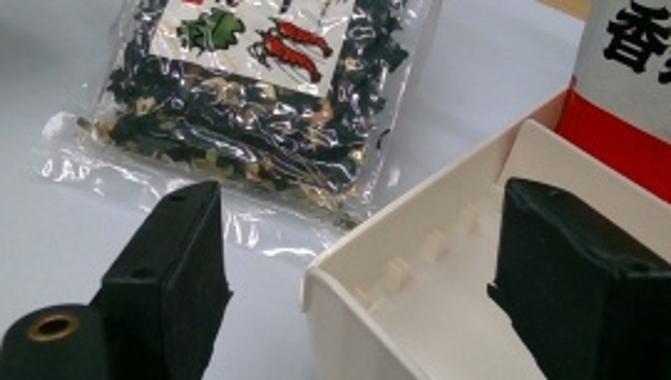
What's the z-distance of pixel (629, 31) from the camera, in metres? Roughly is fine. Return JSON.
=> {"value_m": 0.23}
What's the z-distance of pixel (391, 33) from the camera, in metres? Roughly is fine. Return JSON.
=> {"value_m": 0.29}
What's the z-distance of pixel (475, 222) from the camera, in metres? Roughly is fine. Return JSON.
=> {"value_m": 0.27}
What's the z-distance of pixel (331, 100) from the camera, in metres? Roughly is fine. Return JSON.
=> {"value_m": 0.28}
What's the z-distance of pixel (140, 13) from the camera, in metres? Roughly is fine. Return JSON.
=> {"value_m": 0.30}
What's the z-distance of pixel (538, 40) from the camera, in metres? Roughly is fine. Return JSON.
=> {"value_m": 0.41}
